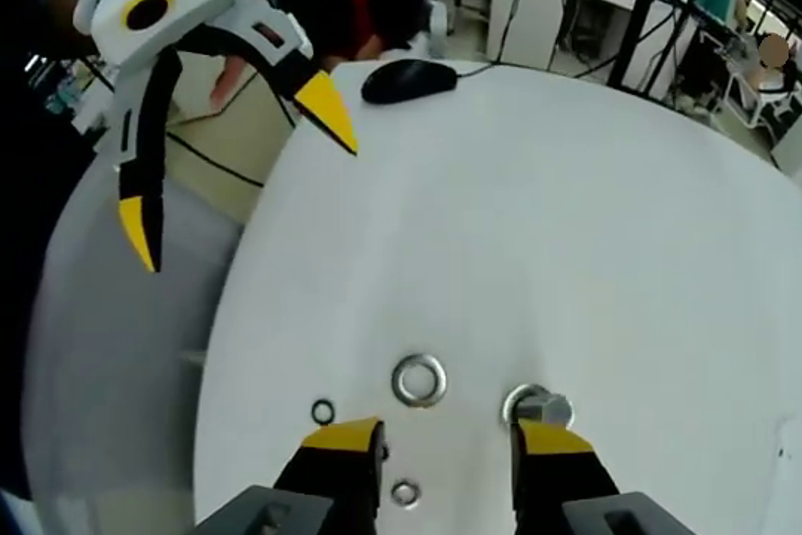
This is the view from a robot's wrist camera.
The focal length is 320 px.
Along the camera's viewing axis, the washer @ (415, 361) is 20.3 cm out.
The distance from the camera to the black mouse is 28.8 cm.
The true width of the washer @ (415, 361) is 3.5 cm.
The actual distance between the washer @ (415, 361) and the black mouse @ (409, 79) is close to 28.7 cm.
